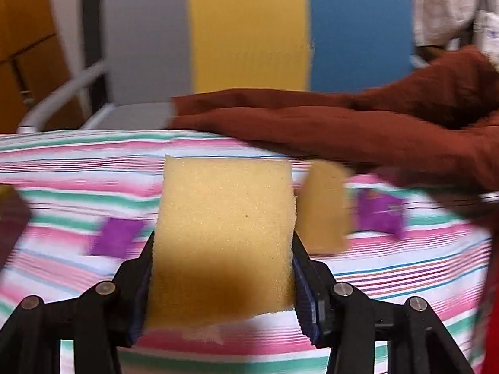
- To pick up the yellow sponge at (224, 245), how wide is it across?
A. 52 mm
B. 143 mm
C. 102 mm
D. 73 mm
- A
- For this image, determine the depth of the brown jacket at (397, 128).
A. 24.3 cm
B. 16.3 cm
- A
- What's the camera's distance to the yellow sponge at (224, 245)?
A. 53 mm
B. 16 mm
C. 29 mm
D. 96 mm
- D
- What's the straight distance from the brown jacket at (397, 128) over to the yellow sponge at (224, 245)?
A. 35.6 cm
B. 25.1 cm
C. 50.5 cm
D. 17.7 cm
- B
